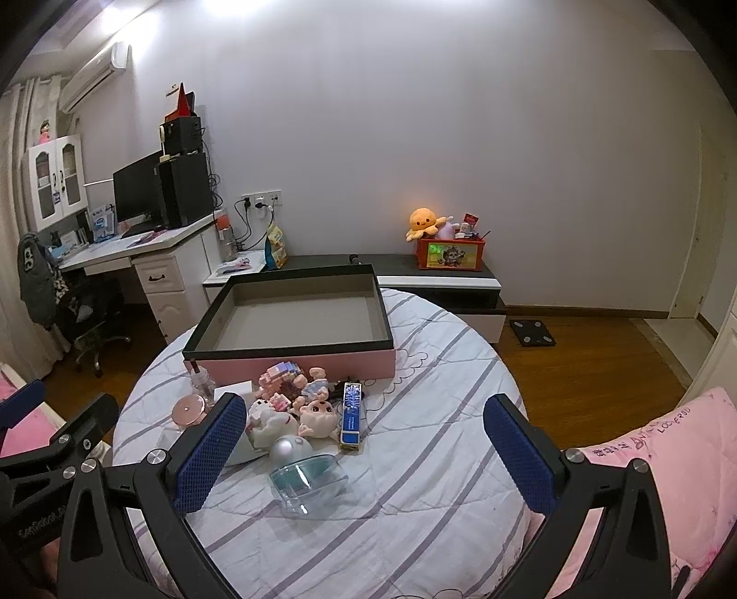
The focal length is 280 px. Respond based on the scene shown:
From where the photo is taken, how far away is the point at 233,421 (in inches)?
3.69

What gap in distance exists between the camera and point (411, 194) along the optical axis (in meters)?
1.373

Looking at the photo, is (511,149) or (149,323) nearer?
(511,149)

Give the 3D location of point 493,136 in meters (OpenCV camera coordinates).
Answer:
(0.679, -0.940, 1.151)

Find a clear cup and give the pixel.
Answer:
(307, 477)

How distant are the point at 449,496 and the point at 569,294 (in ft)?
6.449

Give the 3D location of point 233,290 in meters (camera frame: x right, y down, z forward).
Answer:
(-0.252, -0.051, 0.513)

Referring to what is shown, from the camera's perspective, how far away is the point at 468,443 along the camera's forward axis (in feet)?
0.871

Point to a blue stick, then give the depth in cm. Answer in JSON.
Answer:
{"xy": [352, 416], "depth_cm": 29.3}

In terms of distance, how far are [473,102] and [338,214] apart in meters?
0.959

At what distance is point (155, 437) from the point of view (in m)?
0.262

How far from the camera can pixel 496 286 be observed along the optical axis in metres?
1.209

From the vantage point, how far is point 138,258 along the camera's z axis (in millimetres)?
1037

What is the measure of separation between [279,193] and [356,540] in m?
1.547

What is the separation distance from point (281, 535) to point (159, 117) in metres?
2.065

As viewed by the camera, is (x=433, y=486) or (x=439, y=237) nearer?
(x=433, y=486)

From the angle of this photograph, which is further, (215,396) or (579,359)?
(579,359)

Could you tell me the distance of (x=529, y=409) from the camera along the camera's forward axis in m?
1.073

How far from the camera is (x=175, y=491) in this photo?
0.054m
